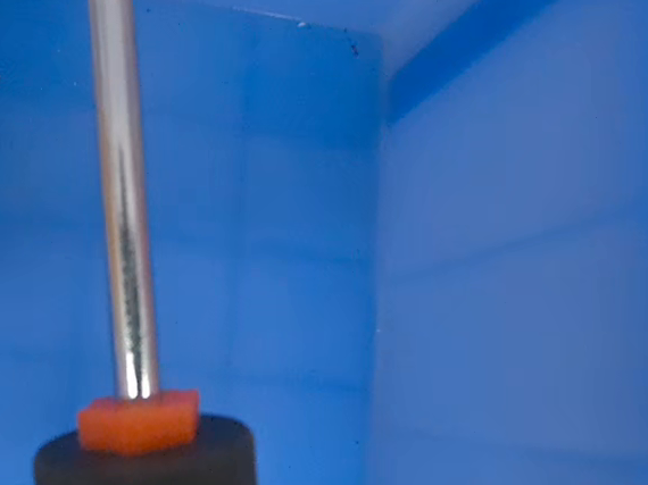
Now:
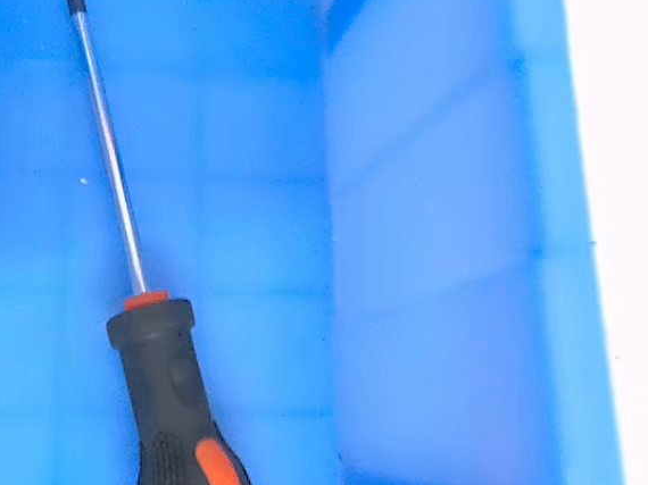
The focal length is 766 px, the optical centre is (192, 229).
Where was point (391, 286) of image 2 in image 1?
[453, 415]
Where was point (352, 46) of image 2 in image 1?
[423, 127]
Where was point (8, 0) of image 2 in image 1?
[42, 24]
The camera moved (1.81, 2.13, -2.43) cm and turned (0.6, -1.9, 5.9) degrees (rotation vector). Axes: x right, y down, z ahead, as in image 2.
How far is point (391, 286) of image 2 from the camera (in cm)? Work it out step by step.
Same point in image 1: (453, 415)
Lens distortion: small, but non-square pixels can throw off triangulation
Depth by eye ≈ 19.6 cm
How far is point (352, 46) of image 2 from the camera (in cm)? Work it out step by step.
Same point in image 1: (423, 127)
Lens distortion: small, but non-square pixels can throw off triangulation
Depth by eye ≈ 22.9 cm
